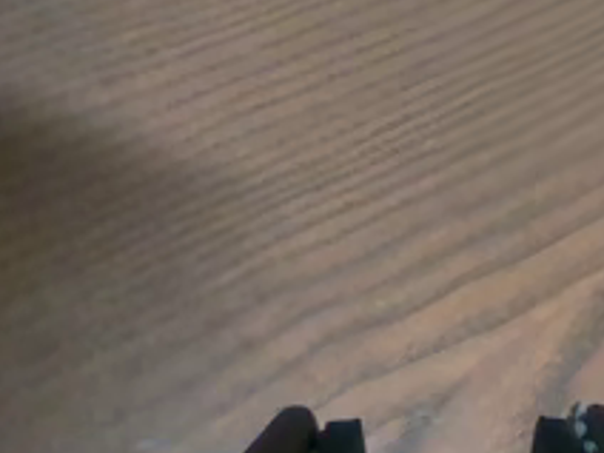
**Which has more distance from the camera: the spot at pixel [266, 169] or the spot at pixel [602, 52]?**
The spot at pixel [602, 52] sits farther back.

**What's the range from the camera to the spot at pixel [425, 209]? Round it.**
That's 24cm.

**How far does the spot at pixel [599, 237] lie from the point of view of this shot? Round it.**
About 25cm.

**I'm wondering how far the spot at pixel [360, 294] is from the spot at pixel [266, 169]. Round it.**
4cm or so.

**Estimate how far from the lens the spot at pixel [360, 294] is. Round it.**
23cm.

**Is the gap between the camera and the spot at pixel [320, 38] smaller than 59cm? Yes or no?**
yes

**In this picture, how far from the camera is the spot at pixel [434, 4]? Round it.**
It's 26cm away.

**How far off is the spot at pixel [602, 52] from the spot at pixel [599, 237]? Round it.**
6cm

